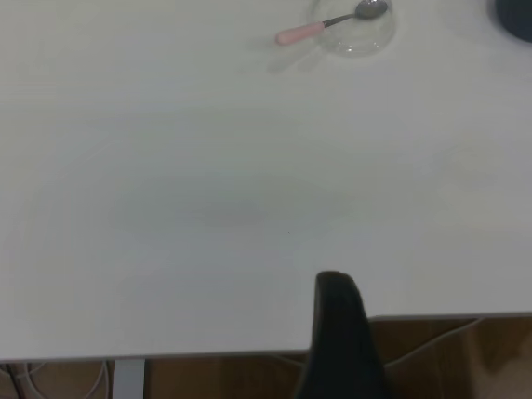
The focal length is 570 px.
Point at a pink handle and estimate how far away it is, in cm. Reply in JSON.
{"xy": [288, 36], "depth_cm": 57.6}
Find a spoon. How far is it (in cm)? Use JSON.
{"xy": [369, 8], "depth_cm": 58.9}
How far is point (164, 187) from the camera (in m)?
0.502
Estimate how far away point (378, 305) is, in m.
0.461
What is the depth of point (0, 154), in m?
0.514
